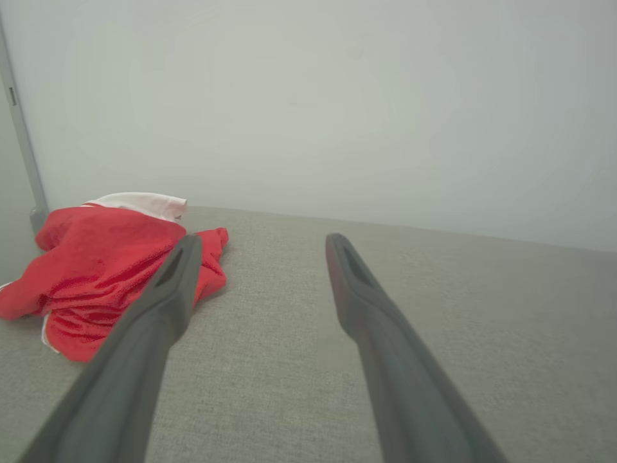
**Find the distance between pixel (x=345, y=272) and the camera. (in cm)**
about 8.7 cm

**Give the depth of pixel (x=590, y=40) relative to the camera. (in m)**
about 0.541 m

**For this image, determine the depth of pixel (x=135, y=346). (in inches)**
about 2.5 in

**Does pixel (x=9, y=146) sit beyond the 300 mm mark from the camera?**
yes

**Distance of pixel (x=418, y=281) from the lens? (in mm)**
about 368 mm

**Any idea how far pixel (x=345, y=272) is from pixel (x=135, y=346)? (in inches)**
about 2.1 in

